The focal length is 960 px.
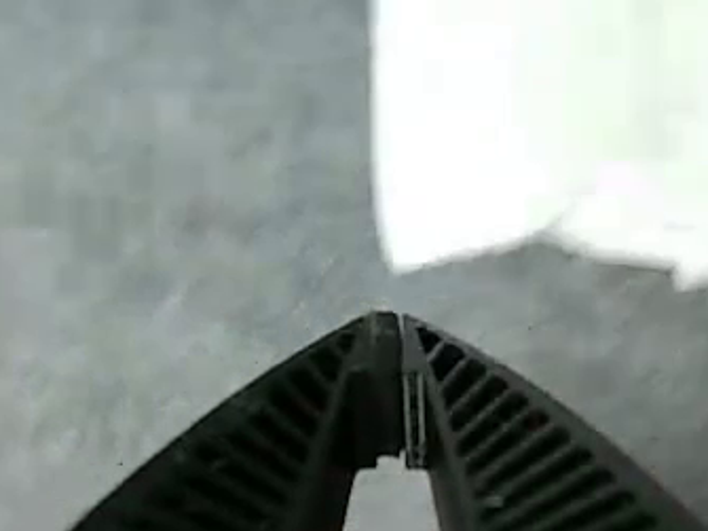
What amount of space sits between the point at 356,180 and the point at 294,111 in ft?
0.061

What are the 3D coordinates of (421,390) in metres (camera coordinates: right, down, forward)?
(0.008, 0.015, 0.119)

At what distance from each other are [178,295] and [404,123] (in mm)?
61

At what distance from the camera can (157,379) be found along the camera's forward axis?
8.56 inches

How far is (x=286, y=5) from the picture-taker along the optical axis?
0.591 ft

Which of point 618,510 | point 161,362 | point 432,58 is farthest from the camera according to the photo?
point 161,362

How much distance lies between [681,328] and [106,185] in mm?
123

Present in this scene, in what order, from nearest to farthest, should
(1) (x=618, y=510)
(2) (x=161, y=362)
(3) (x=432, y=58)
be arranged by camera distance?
(1) (x=618, y=510) → (3) (x=432, y=58) → (2) (x=161, y=362)

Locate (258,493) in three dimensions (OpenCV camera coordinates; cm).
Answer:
(-0.9, 2.3, 9.9)

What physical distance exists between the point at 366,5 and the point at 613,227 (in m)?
0.067

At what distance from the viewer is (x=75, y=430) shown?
8.87 inches

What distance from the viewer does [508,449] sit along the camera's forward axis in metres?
0.104

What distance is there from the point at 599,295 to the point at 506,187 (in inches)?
1.24

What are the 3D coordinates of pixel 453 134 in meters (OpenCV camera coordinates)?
(0.020, -0.026, 0.188)

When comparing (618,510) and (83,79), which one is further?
(83,79)

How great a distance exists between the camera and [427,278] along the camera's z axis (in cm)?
20.2

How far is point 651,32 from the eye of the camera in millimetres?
176

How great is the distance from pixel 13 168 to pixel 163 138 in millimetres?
31

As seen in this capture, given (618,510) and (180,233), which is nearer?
(618,510)

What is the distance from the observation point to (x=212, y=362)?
214 millimetres

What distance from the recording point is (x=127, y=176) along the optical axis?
0.649ft

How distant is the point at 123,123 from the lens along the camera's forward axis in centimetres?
19.3
